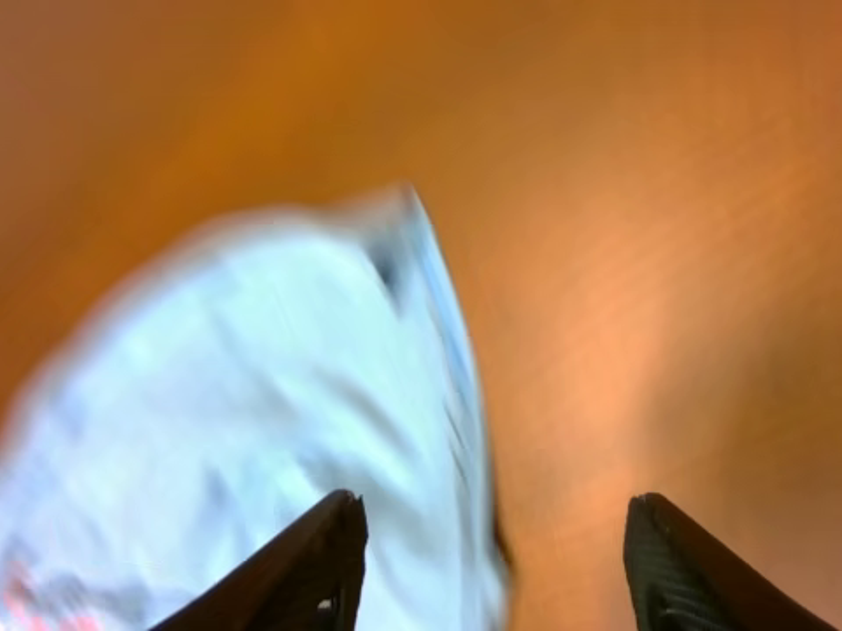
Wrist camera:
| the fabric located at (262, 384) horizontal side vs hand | Left |
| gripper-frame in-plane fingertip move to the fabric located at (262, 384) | Left 6.2 inches, then down 5.2 inches |
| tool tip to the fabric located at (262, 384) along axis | 10.1 inches |
